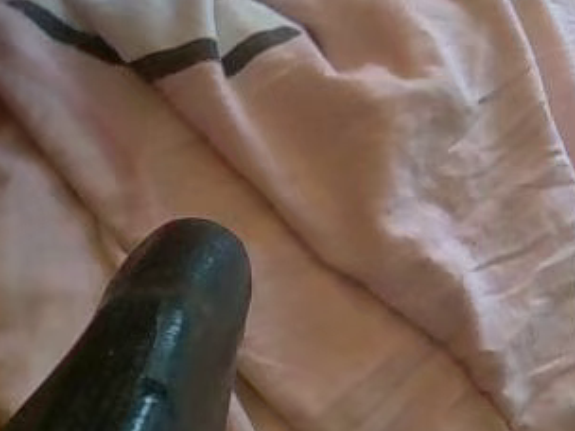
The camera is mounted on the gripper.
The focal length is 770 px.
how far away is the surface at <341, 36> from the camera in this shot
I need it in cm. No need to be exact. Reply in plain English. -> Depth: 31 cm.
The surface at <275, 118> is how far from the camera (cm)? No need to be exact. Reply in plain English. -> Close to 28 cm.
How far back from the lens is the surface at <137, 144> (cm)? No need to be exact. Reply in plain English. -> 27 cm.
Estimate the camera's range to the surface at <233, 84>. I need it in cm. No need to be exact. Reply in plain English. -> The depth is 28 cm.
